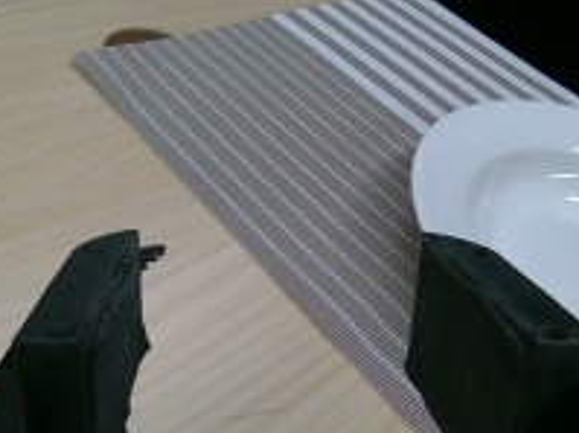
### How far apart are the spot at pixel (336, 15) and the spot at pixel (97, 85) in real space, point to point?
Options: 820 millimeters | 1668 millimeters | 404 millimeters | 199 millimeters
199 millimeters

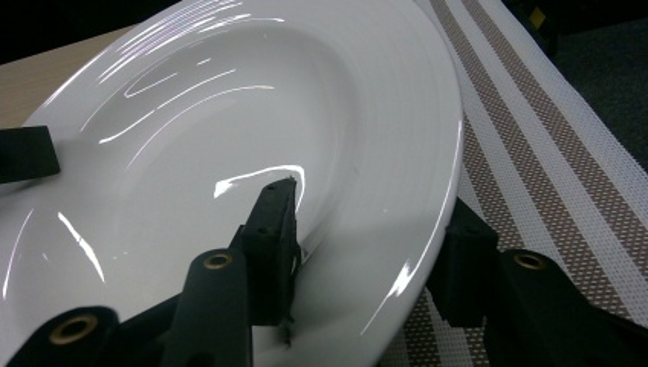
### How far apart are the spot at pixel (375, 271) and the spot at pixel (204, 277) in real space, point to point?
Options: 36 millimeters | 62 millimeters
36 millimeters

